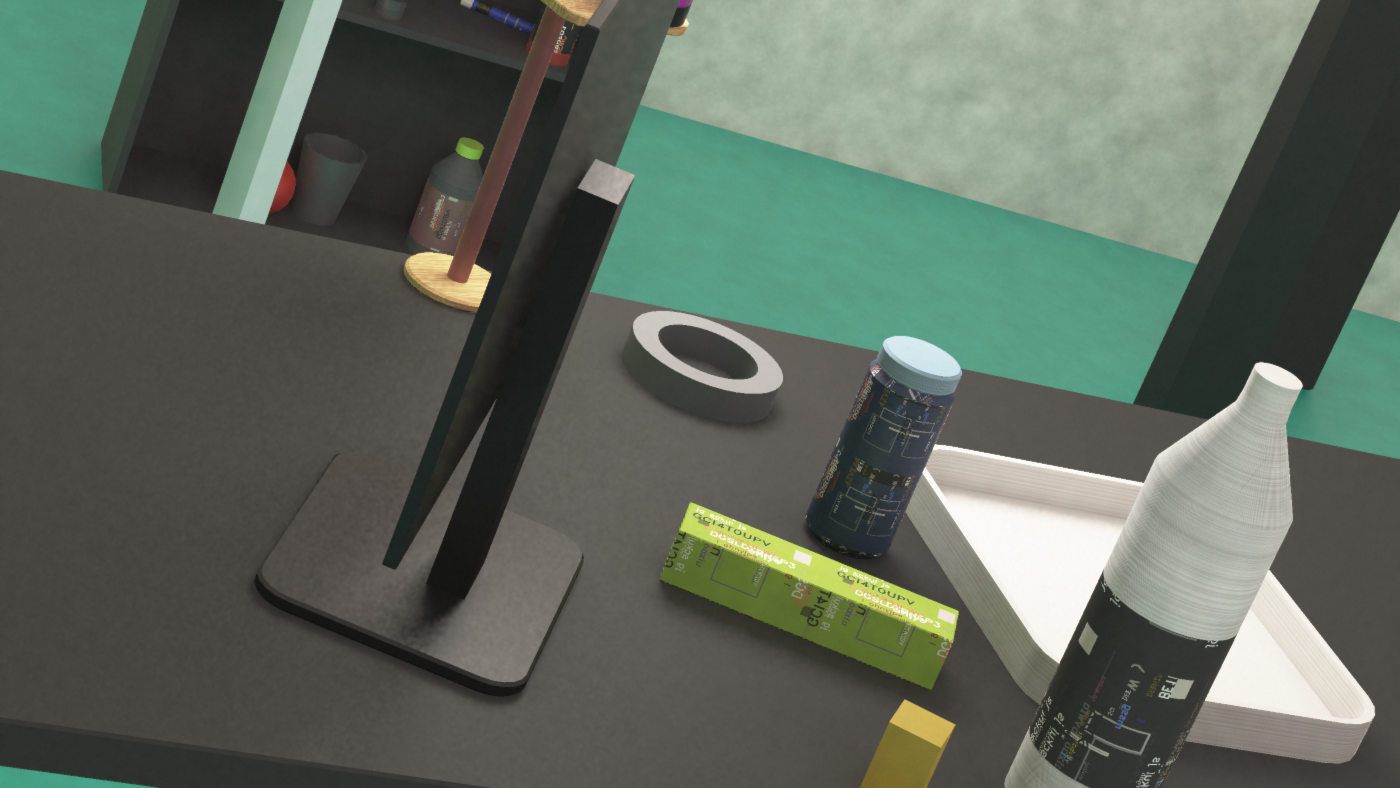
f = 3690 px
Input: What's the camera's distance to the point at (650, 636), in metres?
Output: 2.26m
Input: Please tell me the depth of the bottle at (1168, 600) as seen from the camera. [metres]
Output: 2.15m
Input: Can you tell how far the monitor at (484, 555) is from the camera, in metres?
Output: 2.21m
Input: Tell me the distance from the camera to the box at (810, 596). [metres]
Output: 2.32m
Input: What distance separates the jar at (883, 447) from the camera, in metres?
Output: 2.42m
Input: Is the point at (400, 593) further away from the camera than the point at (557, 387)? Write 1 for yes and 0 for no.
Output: 0
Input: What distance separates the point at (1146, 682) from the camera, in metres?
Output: 2.17m
